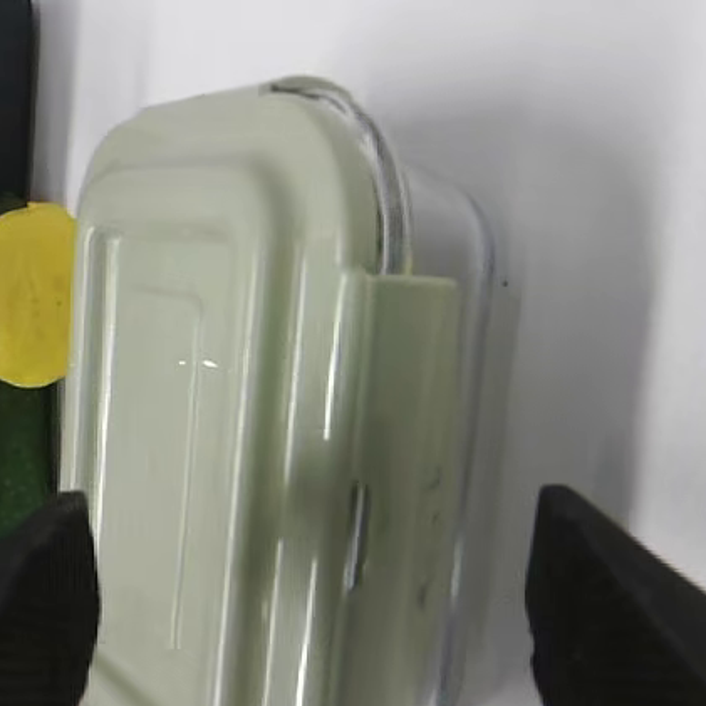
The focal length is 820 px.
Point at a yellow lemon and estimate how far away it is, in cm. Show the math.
Position in the image: (22, 260)
Opposite edges: (14, 384), (24, 208)
Span in the image = √((24 - 14)² + (384 - 208)²) = 176 px
Physical span ≈ 6.7 cm
Distance = focal length · physical span / span in the image = 820 · 6.7 / 176 = 31.2 cm
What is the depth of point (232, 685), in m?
0.150
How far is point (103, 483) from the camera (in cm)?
19.0
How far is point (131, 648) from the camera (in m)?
0.177
